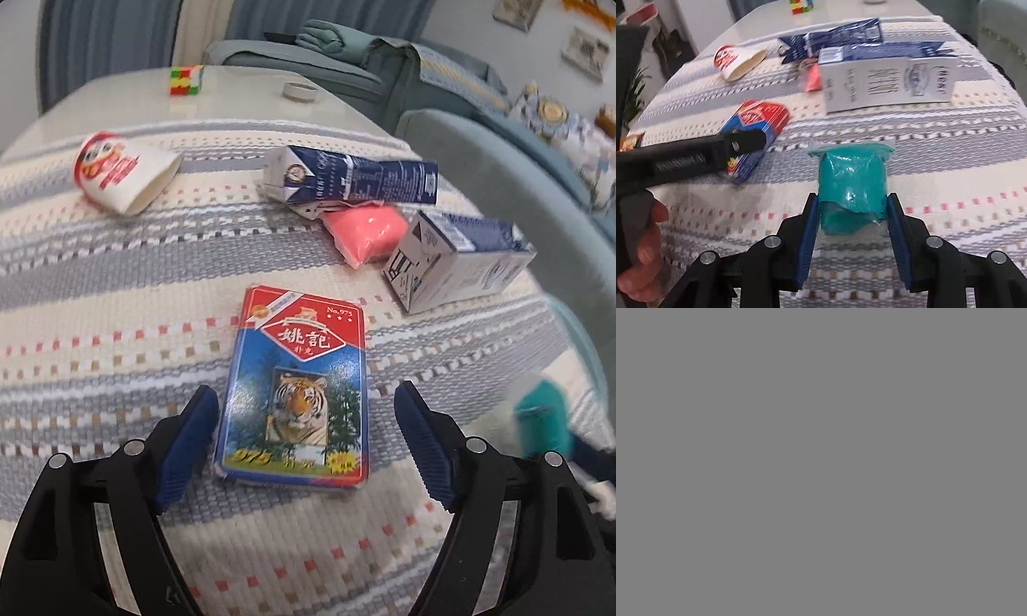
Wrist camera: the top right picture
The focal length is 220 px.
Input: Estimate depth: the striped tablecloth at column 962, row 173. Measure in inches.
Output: ~6 in
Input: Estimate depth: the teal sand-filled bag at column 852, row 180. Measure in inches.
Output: ~5 in
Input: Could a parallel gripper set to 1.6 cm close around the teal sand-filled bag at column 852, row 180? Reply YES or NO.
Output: NO
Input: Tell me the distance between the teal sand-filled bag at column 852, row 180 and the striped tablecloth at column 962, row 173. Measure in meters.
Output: ~0.10 m
